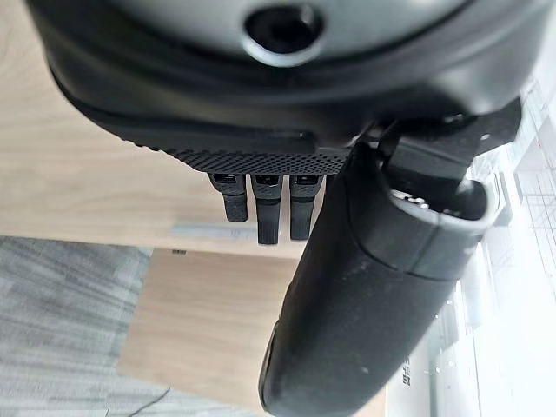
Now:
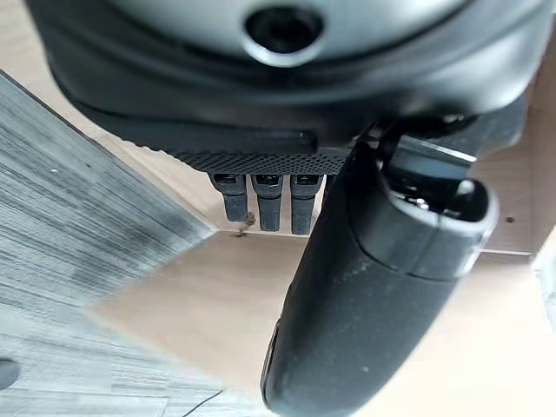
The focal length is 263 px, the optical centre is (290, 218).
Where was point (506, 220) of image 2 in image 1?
hidden
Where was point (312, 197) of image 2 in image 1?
on the gripper
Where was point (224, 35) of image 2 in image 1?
on the gripper
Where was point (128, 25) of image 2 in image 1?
on the gripper
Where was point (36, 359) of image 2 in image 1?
out of view
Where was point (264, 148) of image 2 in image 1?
on the gripper
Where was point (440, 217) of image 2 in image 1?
on the gripper
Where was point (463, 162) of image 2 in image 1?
on the gripper
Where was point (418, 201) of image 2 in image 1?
on the gripper
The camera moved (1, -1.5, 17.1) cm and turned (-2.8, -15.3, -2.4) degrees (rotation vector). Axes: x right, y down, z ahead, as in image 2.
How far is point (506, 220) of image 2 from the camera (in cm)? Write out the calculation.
Same point in image 1: hidden, so can't triangulate
Estimated depth ≈ 47.3 cm
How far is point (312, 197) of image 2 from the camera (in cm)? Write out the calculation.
Same point in image 1: it moves with the camera, so can't triangulate
Estimated depth ≈ 15.2 cm
